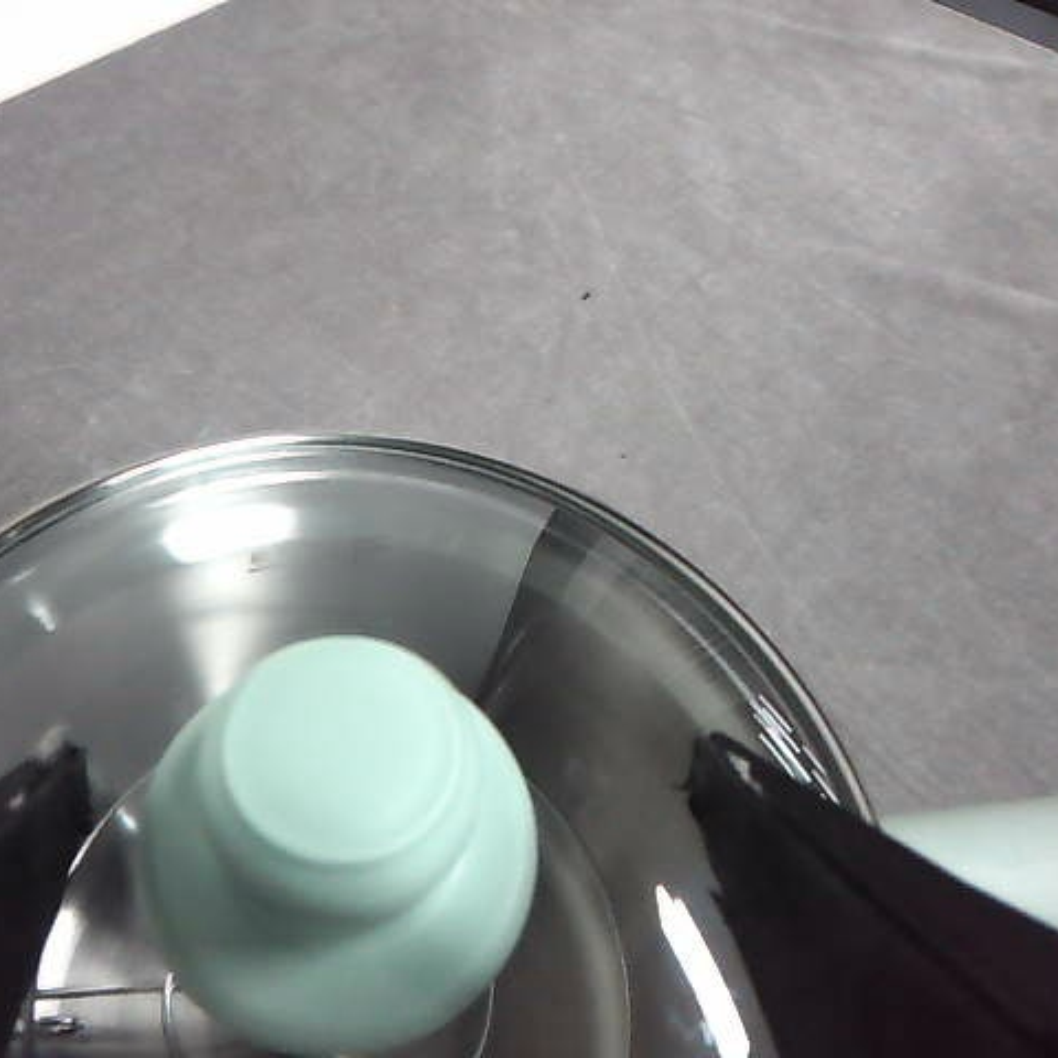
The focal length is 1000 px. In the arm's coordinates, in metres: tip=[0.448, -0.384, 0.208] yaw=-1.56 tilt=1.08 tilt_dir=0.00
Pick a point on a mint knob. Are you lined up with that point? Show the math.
Mint knob: pixel (342, 838)
Spot straight below the gripper: (399, 770)
Offset right in the image ≈ -0.006 m
Offset up in the image ≈ -0.015 m
Image right, in the arm's axes = (cos(yaw), sin(yaw)) = (cos(-1.56), sin(-1.56)) = (0.011, -1.000)
Image up, in the arm's axes = (-sin(yaw), cos(yaw)) = (1.000, 0.011)
Move = offset right * image right + offset up * image up = -0.006 * (0.011, -1.000) + (-0.015) * (1.000, 0.011) = (-0.015, 0.006) m
New position = tip + move = (0.448, -0.384) + (-0.015, 0.006) = (0.433, -0.378) m
Distance to move = sqrt((-0.015)^2 + 0.006^2) = 0.016 m
Lined up (within 0.02 m)? 0.016 < 0.02, so yes
